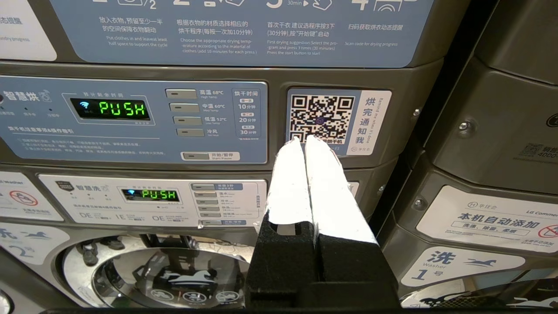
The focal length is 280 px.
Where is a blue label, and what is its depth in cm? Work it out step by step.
Position in the image: (254, 33)
Edge pixels: (66, 33), (421, 33)
Span in pixels = 421 − 66 = 355 px
Actual span ≈ 28.4 cm
Distance from the camera = focal length × actual span / span in pixels = 280 × 28.4 / 355 = 22.4 cm
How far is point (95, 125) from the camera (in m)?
0.283
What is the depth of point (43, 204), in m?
0.386
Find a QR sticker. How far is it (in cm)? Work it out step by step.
Position in the image: (320, 111)
Edge pixels: (290, 117), (350, 120)
Span in pixels = √((350 − 290)² + (120 − 117)²) = 60 px
Actual span ≈ 6.2 cm
Distance from the camera = focal length × actual span / span in pixels = 280 × 6.2 / 60 = 28.9 cm
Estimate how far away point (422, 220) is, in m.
0.405
